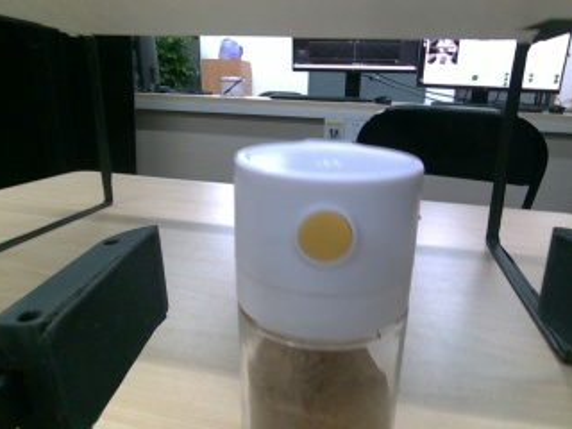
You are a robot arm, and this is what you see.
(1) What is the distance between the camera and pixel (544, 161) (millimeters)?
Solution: 818 millimeters
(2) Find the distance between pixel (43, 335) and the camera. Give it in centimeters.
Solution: 5.8 centimeters
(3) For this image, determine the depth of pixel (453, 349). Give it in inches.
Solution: 9.2 inches
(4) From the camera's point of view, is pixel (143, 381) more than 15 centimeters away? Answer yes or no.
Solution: yes
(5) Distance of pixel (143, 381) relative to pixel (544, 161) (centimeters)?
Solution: 91.3 centimeters
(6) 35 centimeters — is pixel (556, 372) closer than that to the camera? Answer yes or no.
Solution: yes
